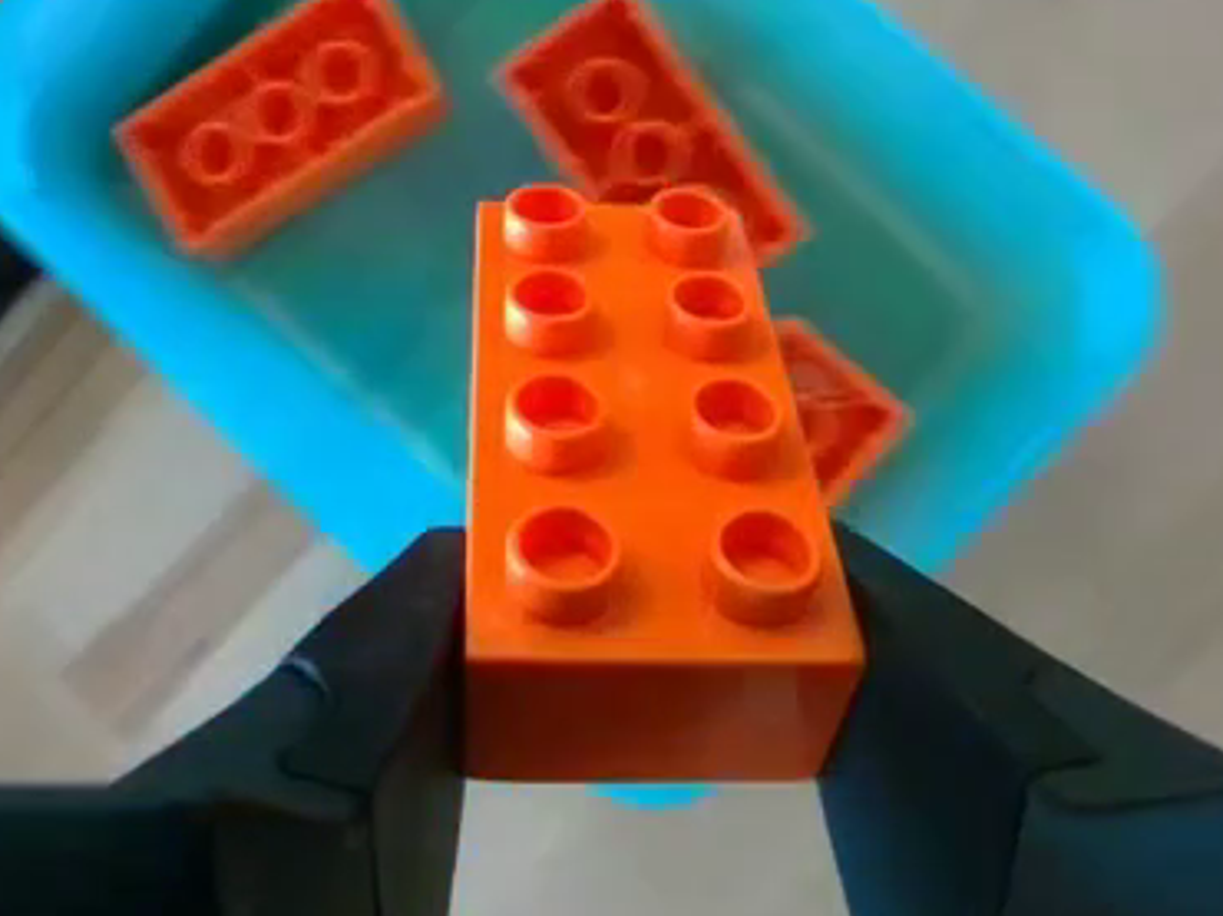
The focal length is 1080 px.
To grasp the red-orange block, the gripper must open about 31 mm.
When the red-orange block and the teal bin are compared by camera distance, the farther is the teal bin.
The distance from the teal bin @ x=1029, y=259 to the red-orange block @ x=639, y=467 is 141 mm.
